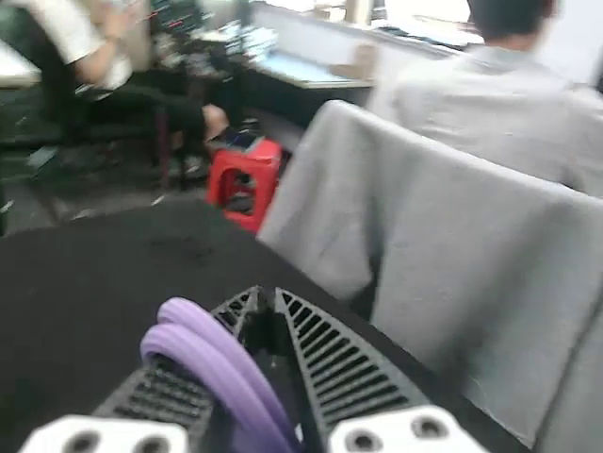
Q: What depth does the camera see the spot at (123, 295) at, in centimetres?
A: Estimated at 55.9 cm.
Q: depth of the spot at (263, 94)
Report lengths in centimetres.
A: Roughly 285.5 cm from the viewpoint.
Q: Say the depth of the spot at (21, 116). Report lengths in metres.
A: It's about 2.220 m away.
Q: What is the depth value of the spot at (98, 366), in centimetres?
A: It's roughly 46.0 cm from the lens.
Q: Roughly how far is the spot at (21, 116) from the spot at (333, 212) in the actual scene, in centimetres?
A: 218.4 cm
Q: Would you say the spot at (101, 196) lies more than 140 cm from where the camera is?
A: Yes.
